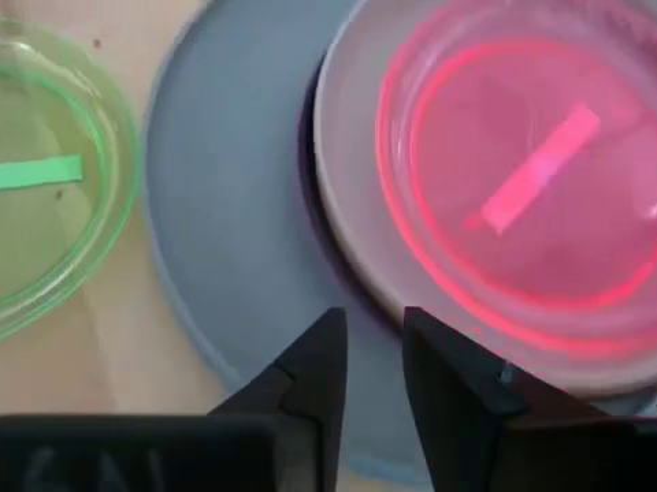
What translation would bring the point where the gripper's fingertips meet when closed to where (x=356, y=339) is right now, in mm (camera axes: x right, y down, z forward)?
(1, 18, 67)

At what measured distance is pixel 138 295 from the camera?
181 mm

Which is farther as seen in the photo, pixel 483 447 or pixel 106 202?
pixel 106 202

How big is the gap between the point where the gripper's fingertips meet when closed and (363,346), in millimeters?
70

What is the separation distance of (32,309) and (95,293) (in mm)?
24

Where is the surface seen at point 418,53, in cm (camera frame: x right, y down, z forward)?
(3.7, -7.9, 18.3)

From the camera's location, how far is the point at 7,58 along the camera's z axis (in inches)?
8.22

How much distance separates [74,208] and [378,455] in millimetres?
159

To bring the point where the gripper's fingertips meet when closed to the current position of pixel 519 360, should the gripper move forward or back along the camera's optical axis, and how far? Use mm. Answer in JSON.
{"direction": "forward", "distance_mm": 39}

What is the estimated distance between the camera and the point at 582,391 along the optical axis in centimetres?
15.1

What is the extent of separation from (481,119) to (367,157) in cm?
6.0

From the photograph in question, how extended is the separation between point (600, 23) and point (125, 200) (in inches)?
8.77

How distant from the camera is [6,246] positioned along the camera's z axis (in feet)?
0.590

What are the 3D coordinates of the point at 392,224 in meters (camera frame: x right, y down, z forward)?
(0.023, -0.008, 0.160)

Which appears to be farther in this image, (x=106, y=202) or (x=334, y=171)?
(x=106, y=202)

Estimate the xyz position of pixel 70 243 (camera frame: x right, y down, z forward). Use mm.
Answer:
(-107, -1, 184)

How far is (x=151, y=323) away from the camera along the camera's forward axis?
0.178 meters

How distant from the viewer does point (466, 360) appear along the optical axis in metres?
0.075

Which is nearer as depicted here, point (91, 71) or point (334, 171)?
point (334, 171)

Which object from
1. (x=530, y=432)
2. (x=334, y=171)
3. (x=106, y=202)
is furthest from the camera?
(x=106, y=202)

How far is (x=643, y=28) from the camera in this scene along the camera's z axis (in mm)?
190

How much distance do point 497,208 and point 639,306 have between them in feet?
0.212

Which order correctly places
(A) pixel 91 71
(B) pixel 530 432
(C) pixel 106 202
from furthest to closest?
1. (A) pixel 91 71
2. (C) pixel 106 202
3. (B) pixel 530 432

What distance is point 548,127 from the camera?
19.1 cm

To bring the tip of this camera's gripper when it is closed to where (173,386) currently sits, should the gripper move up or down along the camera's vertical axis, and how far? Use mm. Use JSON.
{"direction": "down", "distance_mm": 35}

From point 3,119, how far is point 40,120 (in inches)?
0.61

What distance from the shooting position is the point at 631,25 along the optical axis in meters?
0.191
